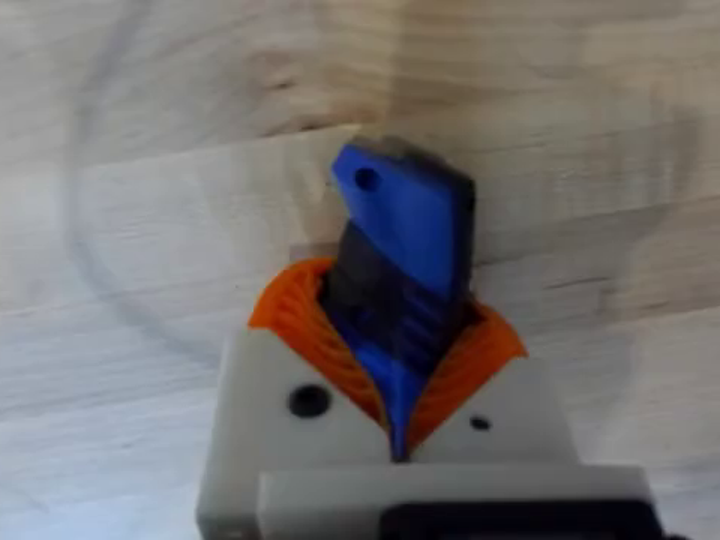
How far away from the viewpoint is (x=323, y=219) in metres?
0.19

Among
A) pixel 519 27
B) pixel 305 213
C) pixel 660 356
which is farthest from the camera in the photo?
pixel 660 356

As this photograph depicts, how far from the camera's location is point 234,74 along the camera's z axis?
0.574ft

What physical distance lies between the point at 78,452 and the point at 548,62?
233mm

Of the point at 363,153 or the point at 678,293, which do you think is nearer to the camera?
the point at 363,153

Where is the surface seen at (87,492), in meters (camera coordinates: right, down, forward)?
(-0.115, 0.094, 0.241)

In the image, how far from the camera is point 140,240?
19.7 cm

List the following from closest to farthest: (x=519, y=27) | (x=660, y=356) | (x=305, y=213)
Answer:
(x=519, y=27)
(x=305, y=213)
(x=660, y=356)

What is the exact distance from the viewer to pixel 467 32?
0.558ft

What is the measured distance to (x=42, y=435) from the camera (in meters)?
0.23

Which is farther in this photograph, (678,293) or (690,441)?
(690,441)

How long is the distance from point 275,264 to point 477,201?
0.248ft

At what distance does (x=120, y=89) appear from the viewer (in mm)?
177

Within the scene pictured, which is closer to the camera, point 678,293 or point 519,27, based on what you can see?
point 519,27

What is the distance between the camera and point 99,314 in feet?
0.68

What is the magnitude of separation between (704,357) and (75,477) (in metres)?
0.26

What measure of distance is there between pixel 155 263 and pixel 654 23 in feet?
0.61

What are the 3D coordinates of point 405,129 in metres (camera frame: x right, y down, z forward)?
(0.015, -0.047, 0.182)

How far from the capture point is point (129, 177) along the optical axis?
18.8cm

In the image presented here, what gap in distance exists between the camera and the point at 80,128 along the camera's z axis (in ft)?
0.59

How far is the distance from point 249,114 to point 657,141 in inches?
5.46

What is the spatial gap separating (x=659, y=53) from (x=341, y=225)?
120 mm

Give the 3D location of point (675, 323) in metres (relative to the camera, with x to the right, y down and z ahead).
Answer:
(0.125, 0.021, 0.211)
